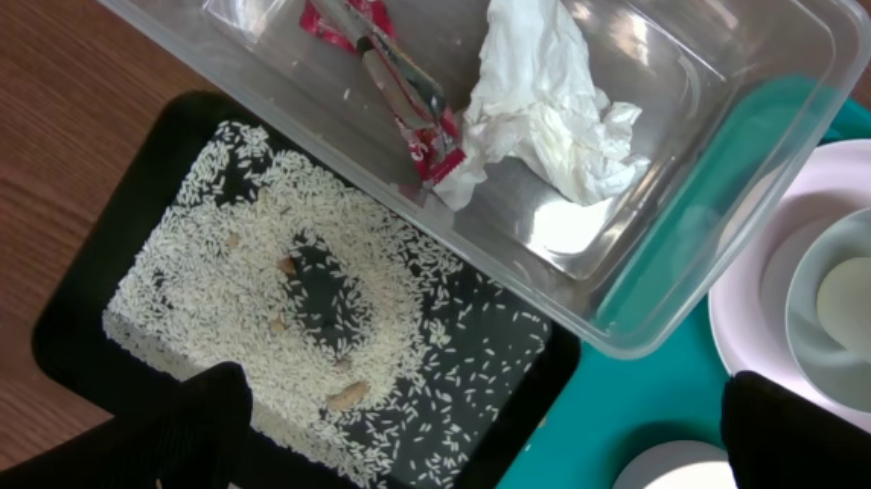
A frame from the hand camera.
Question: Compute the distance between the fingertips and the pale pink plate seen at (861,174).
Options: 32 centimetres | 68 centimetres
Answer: 32 centimetres

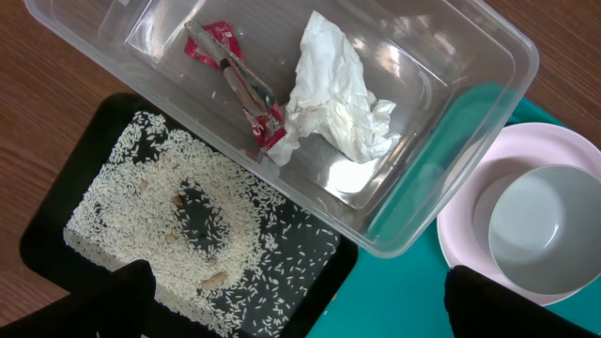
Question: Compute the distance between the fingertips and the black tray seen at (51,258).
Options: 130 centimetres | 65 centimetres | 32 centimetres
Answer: 32 centimetres

